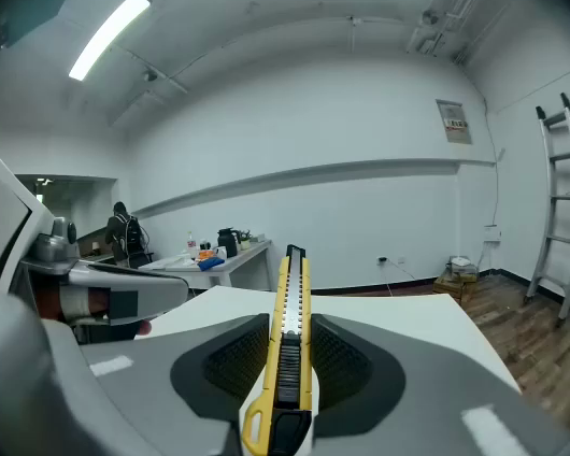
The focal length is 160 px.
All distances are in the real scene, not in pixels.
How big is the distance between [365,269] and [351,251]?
0.901 ft

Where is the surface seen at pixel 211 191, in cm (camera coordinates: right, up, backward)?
(-96.3, 47.7, -203.4)

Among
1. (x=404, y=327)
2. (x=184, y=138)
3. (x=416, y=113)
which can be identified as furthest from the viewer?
(x=184, y=138)

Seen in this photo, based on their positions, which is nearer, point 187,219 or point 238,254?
point 238,254

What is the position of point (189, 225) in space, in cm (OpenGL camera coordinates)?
(-137.6, 5.2, -219.2)

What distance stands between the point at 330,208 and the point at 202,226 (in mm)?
1688

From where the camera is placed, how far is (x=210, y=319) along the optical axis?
15.52 inches

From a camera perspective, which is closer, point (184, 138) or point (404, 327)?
point (404, 327)

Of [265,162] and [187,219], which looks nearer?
[265,162]

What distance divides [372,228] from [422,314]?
1.485 meters

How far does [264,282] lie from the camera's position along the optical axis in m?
1.938

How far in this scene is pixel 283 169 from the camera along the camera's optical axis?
1.699 m

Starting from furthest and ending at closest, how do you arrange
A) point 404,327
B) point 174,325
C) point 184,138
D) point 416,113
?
point 184,138 > point 416,113 > point 174,325 > point 404,327

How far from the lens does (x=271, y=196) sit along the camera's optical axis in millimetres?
1840

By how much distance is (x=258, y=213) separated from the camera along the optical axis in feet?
6.239

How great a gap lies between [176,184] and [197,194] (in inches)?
16.14

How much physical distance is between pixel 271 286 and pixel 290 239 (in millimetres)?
654

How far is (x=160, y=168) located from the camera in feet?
7.178

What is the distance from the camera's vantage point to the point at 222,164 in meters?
1.886

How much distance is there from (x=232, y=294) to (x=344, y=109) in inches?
74.86

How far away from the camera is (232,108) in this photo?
1.759 metres

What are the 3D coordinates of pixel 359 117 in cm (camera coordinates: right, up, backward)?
(74.4, 114.4, -140.8)

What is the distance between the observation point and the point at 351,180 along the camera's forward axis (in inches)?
62.80
